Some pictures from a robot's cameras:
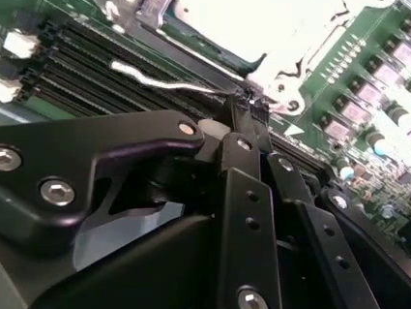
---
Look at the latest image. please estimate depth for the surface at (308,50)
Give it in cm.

15

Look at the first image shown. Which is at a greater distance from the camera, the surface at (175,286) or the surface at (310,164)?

surface at (310,164)

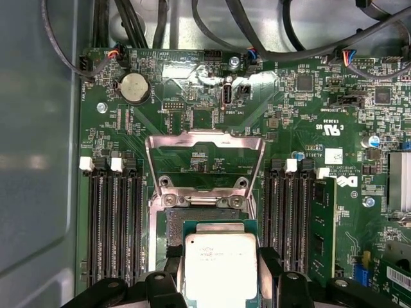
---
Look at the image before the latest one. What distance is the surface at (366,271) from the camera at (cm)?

10

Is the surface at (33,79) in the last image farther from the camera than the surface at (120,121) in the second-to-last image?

Yes

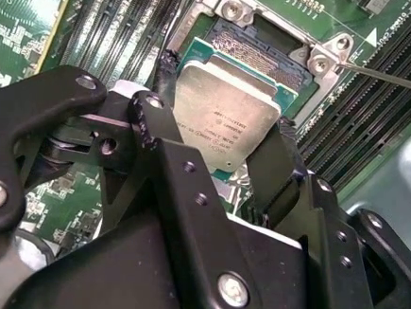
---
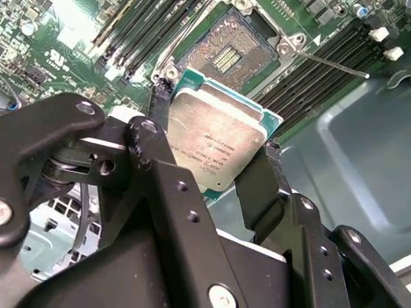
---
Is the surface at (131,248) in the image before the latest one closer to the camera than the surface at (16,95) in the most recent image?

Yes

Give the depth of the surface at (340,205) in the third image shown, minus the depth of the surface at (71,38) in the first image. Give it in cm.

7

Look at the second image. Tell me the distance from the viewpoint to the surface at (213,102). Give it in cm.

18

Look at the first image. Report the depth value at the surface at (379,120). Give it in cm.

17

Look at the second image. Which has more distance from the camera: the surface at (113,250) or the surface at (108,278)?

surface at (113,250)

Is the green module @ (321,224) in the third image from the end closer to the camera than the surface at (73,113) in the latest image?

No

